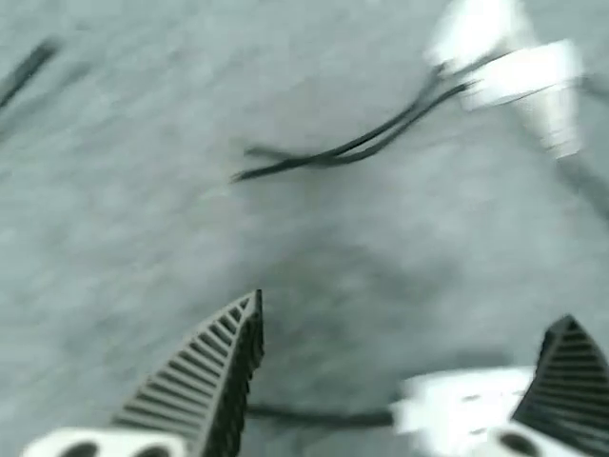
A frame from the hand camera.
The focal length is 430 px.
the surface at <62, 391> depth from viewpoint (m):
0.147
depth to the socket located at <457, 410> (m):
0.162
range the socket located at <457, 410> to the surface at <21, 399> (m):
0.154
farther item, the surface at <549, 407> vs the surface at <218, 125>:
surface at <218, 125>
deeper of the surface at <246, 320> and the surface at <21, 399>:
surface at <21, 399>
viewer distance to the surface at <401, 420> (m):
0.172
the surface at <328, 110> distance to camera (m):
0.214
line length the surface at <328, 110> to the surface at <549, 407> (m):
0.167
